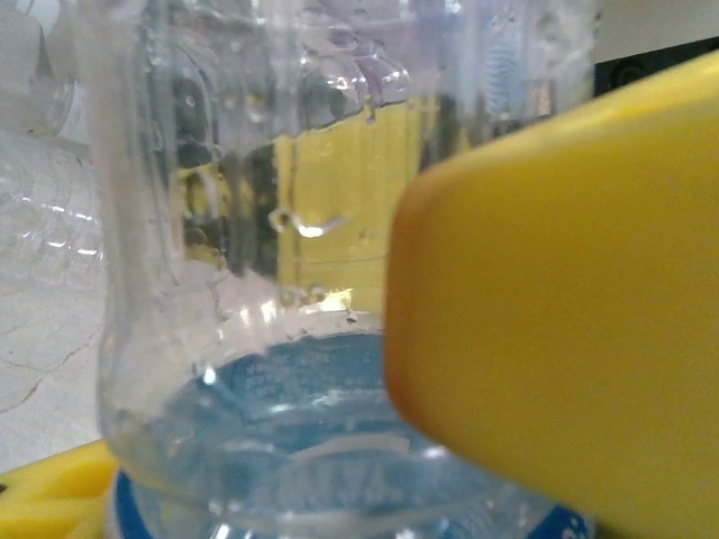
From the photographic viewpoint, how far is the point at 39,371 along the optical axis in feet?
0.725

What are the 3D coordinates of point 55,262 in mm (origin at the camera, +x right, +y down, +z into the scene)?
(-162, -5, 239)

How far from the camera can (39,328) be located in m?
0.225

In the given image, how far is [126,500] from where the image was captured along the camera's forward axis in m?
0.061

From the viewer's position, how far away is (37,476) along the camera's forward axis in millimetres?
65

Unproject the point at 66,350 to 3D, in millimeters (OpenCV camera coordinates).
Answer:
(-152, 43, 233)

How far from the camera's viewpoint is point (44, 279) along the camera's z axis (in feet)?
0.762

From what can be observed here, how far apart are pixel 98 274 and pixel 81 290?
1.3 cm

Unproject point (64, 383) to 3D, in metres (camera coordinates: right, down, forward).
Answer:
(-0.151, 0.059, 0.228)

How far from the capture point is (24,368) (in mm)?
216

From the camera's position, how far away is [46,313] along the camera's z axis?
9.03 inches

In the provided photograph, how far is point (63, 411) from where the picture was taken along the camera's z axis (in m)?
0.224

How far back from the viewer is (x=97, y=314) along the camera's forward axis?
0.249 meters
